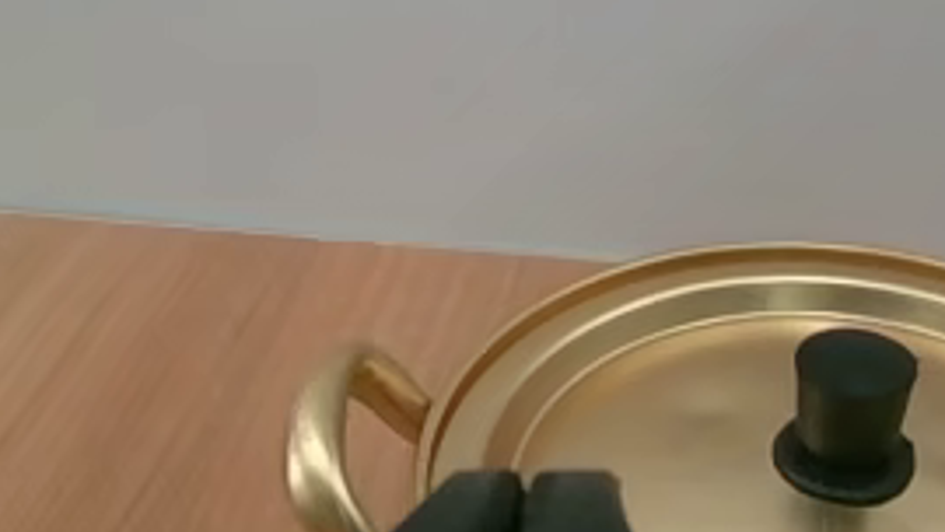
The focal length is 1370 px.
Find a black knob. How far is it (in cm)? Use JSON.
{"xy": [845, 449], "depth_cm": 24.6}
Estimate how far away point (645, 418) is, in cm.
27.3
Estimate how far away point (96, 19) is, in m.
0.420
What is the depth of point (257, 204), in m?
0.451
